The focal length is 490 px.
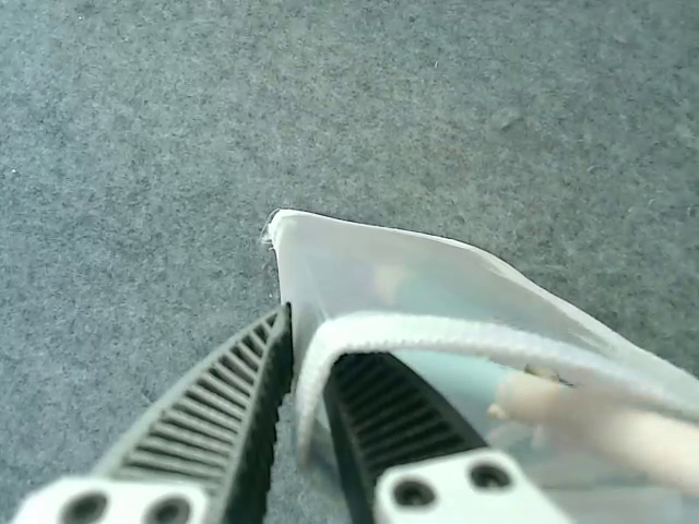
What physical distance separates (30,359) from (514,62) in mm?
317

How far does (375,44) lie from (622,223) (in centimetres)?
17.9

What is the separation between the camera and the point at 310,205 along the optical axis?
27.6 centimetres

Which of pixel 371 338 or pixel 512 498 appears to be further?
pixel 371 338

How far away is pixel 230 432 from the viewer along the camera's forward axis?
0.318 ft

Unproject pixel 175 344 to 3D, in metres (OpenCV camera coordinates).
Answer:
(-0.089, 0.040, 0.255)

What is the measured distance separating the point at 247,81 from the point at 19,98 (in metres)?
0.128

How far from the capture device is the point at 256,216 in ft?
0.894

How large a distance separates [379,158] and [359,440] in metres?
0.211

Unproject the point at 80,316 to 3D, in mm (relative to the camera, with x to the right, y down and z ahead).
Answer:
(-139, 26, 256)

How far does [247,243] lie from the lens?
0.269m

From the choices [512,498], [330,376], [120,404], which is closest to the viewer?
[512,498]

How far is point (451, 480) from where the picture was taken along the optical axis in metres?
0.076

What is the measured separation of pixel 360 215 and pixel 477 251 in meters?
0.068

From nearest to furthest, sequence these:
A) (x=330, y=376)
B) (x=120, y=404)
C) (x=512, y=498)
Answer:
(x=512, y=498), (x=330, y=376), (x=120, y=404)

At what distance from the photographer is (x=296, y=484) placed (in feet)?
0.830

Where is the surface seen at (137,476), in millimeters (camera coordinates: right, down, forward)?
(-36, 36, 85)

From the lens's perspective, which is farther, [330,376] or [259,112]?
[259,112]

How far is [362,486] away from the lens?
0.288 ft

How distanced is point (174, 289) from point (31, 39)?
17.6 centimetres

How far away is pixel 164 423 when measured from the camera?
0.098 metres

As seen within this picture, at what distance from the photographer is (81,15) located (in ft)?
0.972
